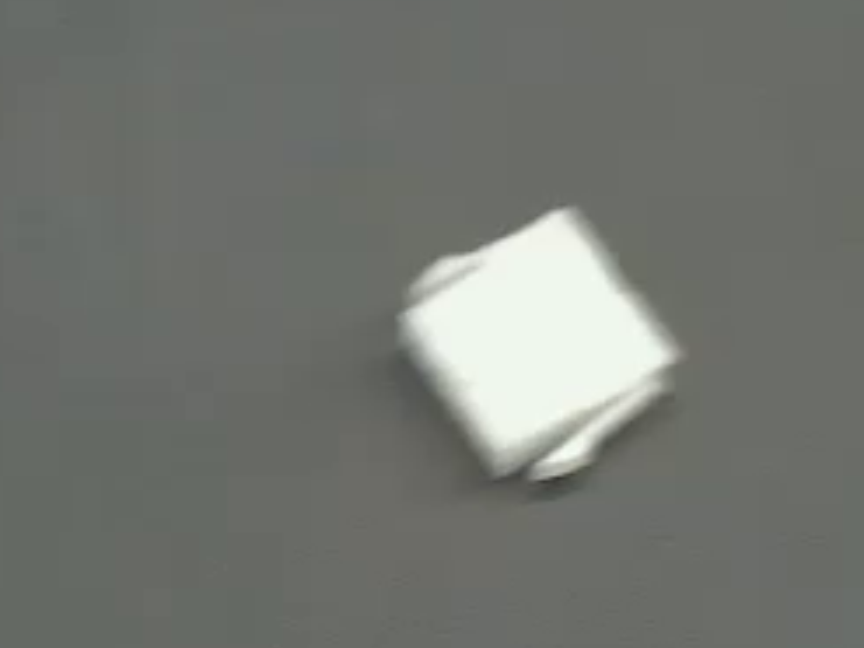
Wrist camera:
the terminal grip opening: 0.027 m
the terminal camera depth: 0.255 m
